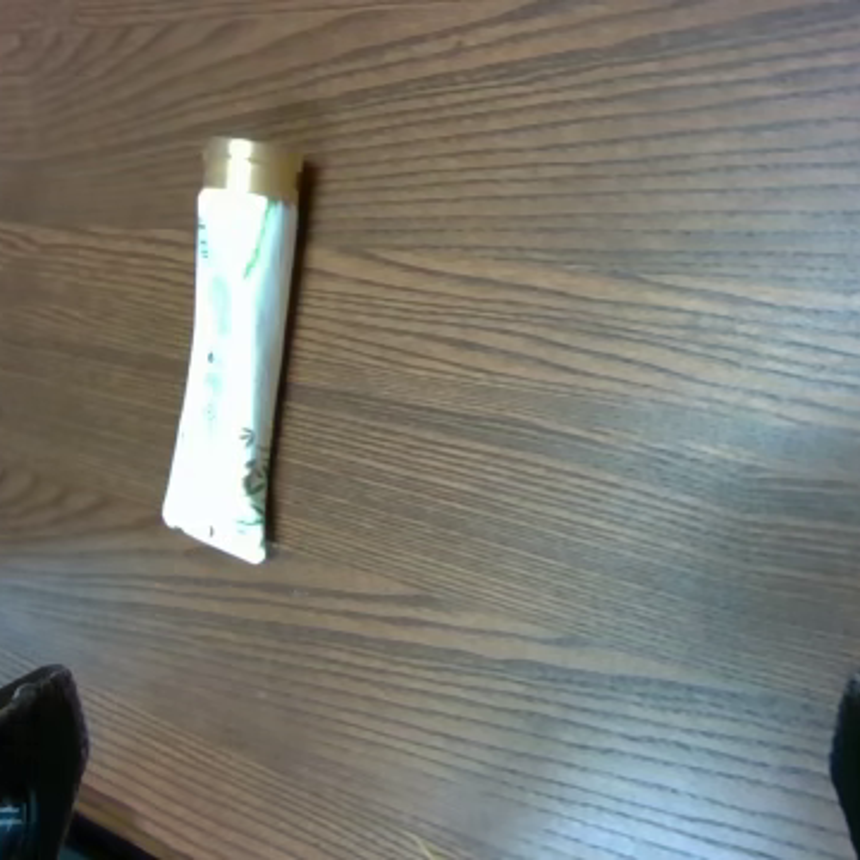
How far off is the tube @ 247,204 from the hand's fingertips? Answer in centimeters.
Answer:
33.0
